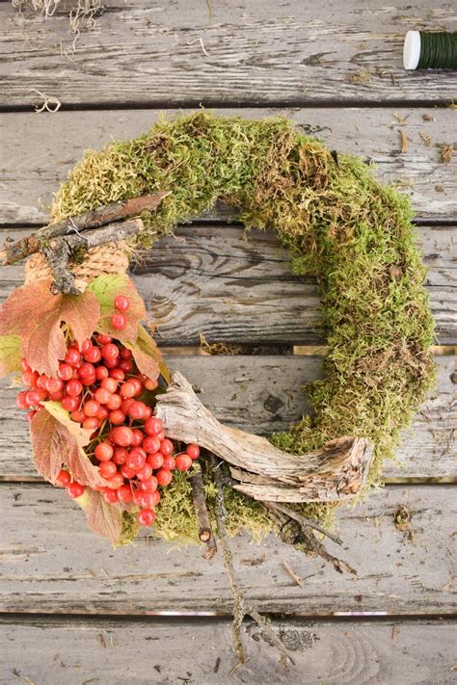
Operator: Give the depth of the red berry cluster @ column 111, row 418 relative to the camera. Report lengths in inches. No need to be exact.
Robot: Maybe 23 in.
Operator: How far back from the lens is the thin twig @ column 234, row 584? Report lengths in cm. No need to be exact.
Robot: The thin twig @ column 234, row 584 sits about 57 cm away.
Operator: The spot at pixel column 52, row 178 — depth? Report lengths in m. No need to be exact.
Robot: Around 0.69 m.
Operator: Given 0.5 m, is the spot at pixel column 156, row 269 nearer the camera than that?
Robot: nope
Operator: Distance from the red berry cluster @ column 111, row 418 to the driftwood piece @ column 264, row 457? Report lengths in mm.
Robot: I get 113 mm.
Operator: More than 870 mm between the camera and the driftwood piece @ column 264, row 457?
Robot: nope
